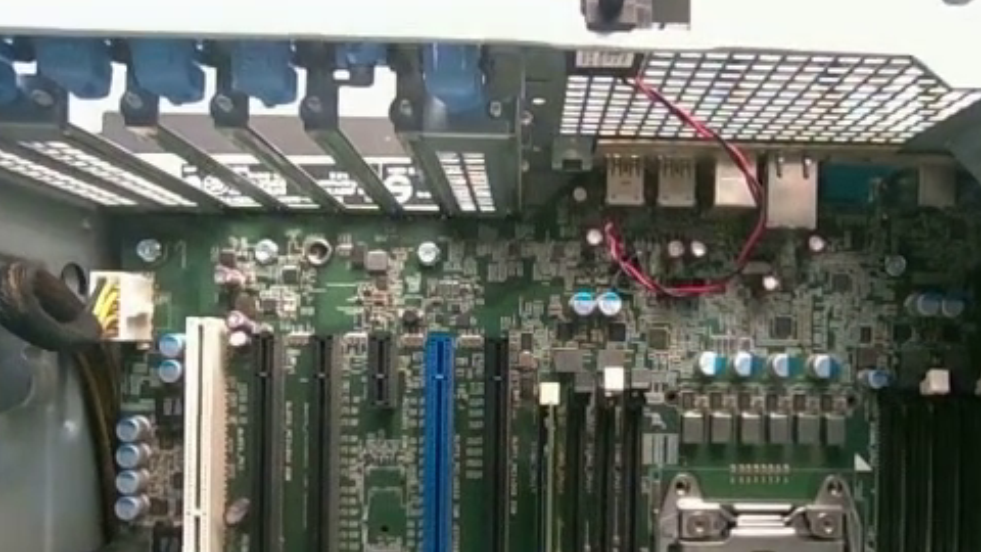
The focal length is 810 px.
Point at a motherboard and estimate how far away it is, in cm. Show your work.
Position in the image: (438, 463)
Opposite edges: (126, 518), (887, 449)
Apparent size = sqrt((887 - 126)^2 + (518 - 449)^2) = 764 px
True size ≈ 27.7 cm
Distance = focal length * true size / apparent size = 810 * 27.7 / 764 = 29.4 cm
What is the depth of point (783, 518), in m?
0.292
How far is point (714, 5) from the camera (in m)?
0.144
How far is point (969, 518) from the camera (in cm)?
29.5
